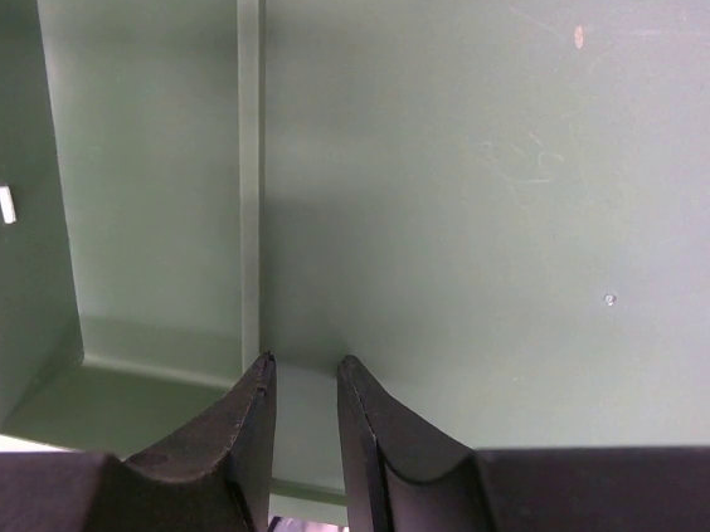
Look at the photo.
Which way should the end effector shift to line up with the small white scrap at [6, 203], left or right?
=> left
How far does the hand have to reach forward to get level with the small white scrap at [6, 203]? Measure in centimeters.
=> 7.3
